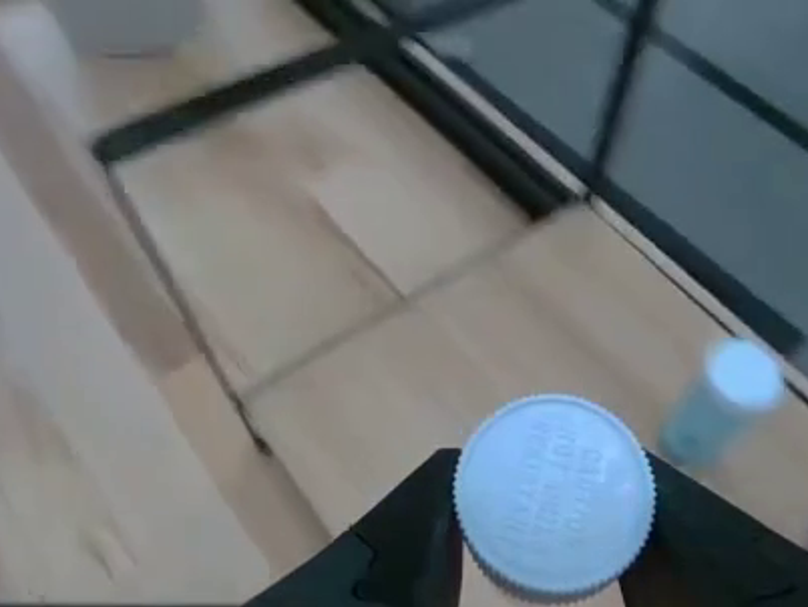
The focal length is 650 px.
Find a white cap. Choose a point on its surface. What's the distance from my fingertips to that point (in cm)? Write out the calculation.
Where the fingertips would meet: at (533, 476), depth ≈ 10.9 cm
White cap: at (553, 481), depth ≈ 8.4 cm
Forward = object depth - fingertip depth = 8.4 - 10.9 = -2.5 cm
Right of the fingertips ≈ 0.0 cm
Down from the fingertips ≈ -0.4 cm
Straight-line distance = √(forward² + right² + down²) = √((-2.5)² + 0.0² + (-0.4)²) = 2.5 cm
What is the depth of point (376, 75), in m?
0.448
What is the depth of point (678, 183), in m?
1.610
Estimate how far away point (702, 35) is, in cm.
193.9
